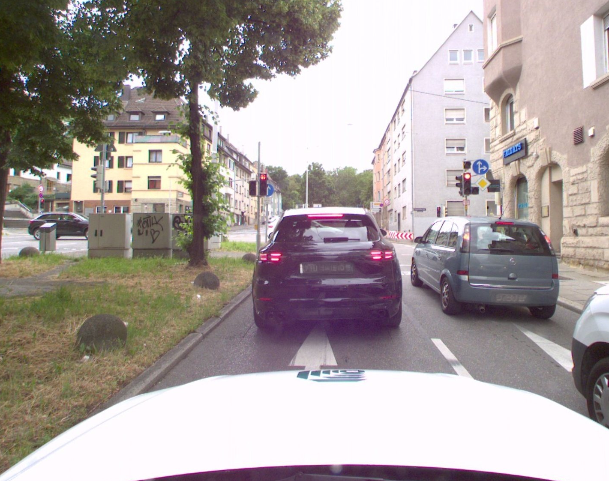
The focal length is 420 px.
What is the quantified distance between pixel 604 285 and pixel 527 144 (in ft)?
42.9

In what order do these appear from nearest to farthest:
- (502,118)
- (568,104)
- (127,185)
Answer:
1. (568,104)
2. (502,118)
3. (127,185)

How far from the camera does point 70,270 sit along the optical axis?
32.0 feet

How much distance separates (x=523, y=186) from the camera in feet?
51.2

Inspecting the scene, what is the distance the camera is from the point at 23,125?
388 inches

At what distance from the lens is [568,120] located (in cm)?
1148

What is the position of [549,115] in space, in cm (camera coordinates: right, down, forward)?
(776, -392, 1256)

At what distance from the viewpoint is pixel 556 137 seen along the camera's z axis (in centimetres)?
1215

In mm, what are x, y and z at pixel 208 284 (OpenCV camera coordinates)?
(-1788, 802, 8041)

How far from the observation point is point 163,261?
10412 millimetres

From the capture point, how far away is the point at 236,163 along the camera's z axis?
7381cm

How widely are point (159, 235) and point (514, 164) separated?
12.6 meters

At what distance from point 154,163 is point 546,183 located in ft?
141

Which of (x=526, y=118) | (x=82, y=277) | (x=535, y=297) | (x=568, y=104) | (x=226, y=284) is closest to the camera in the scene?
(x=535, y=297)

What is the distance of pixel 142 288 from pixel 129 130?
1939 inches

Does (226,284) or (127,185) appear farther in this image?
(127,185)

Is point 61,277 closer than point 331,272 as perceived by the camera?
No

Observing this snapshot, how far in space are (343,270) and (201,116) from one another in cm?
659

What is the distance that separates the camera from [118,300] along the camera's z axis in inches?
256

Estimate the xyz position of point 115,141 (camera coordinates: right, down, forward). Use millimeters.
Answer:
(-4778, -2504, 10641)

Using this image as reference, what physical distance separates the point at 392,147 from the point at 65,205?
4192 centimetres

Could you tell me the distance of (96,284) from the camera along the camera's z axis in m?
8.32

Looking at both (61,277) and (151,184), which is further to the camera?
(151,184)
